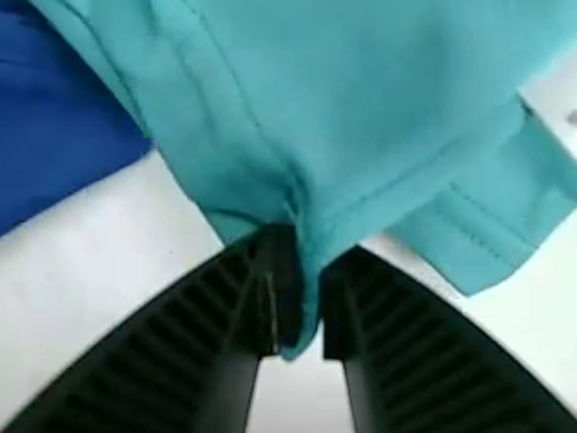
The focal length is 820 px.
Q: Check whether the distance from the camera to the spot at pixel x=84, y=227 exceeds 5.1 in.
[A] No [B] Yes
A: B
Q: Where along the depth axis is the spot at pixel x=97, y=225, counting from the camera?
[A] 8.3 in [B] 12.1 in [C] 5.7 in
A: A
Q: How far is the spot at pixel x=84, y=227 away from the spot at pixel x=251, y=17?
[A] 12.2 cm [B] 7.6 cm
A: B
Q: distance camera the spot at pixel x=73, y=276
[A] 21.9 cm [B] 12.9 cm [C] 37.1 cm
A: A
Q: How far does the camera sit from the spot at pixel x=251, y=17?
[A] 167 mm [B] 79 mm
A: A
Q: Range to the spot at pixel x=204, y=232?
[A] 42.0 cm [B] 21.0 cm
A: B
